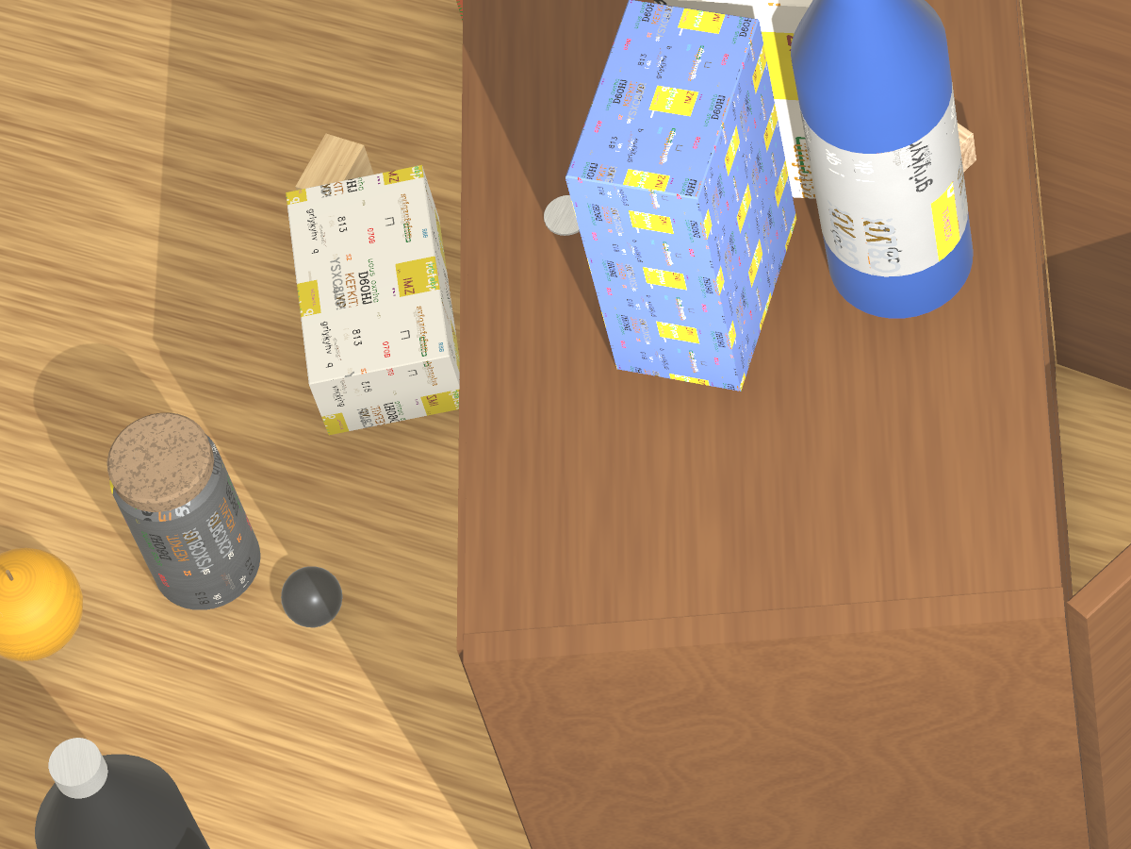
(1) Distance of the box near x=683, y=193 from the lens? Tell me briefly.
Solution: Close to 1.98 meters.
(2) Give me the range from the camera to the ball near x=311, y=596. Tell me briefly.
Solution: 2.64 meters from the camera.
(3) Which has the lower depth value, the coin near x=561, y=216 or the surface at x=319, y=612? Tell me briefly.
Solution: The coin near x=561, y=216 is nearer.
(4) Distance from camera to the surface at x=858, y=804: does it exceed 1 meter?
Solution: yes
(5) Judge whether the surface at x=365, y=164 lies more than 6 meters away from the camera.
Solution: no
